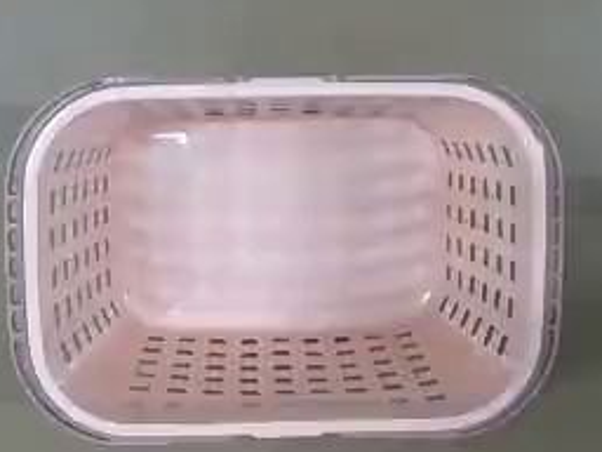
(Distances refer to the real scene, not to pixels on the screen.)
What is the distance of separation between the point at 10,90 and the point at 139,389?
241 mm

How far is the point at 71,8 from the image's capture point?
0.641 meters

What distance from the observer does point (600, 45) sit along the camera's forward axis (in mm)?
665

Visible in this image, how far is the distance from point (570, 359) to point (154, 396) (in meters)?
0.326

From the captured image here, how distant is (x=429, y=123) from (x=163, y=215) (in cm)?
20.0

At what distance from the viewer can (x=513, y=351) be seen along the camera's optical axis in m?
0.524

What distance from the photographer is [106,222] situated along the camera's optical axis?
2.096ft

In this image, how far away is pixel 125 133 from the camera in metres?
0.631

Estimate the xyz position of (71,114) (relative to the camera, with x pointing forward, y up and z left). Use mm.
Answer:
(478, 59, 121)

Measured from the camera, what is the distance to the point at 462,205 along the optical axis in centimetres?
61.8

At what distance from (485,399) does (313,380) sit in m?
0.116

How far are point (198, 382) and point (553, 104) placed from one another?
32.5 cm

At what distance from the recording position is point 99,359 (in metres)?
0.568

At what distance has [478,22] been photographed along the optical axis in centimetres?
65.8

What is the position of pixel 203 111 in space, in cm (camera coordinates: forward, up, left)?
(61.8, 7.8, 6.6)

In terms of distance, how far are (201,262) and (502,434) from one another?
26.4 cm

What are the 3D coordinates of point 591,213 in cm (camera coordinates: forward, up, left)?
(68.1, 1.0, -21.5)

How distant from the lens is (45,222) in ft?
1.640
